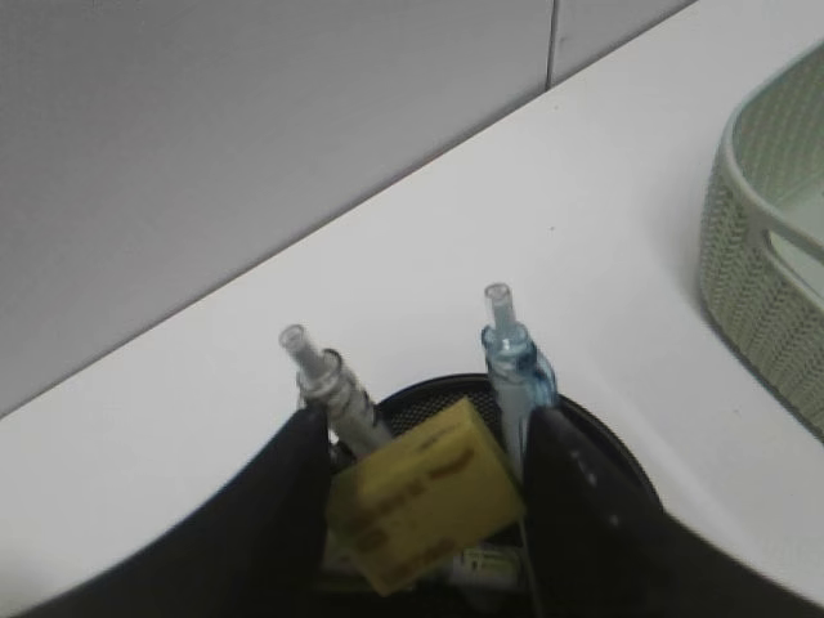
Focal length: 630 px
1. Using a camera-centered coordinate system with x right, y down, z forward, where is the small yellowish eraser, in cm?
(0.3, 3.7, 11.1)
